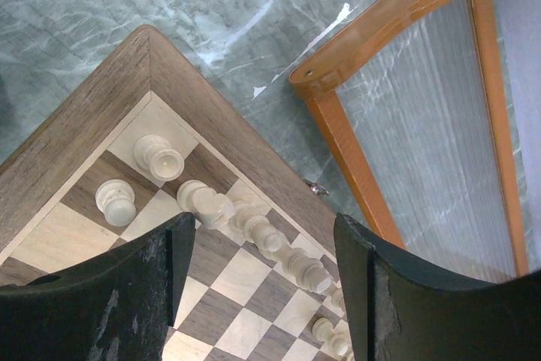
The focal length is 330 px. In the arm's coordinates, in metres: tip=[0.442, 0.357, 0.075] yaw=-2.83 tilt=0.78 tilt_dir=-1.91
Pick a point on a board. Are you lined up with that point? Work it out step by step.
Board: pixel (249, 315)
Where the gripper would land if lowered straight down: (229, 195)
Offset right in the picture ≈ 0.010 m
Offset up in the picture ≈ -0.085 m
Picture right, in the arm's axes = (cos(yaw), sin(yaw)) = (cos(-2.83), sin(-2.83)) = (-0.952, -0.307)
Picture up, in the arm's axes = (-sin(yaw), cos(yaw)) = (0.307, -0.952)
Move = offset right × picture right + offset up × picture up = 0.010 × (-0.952, -0.307) + (-0.085) × (0.307, -0.952) = (-0.036, 0.078) m
New position = tip + move = (0.442, 0.357) + (-0.036, 0.078) = (0.406, 0.435) m
Distance to move = √((-0.036)² + 0.078²) = 0.086 m
Lined up (within 0.02 m)? 0.086 ≥ 0.02, so no
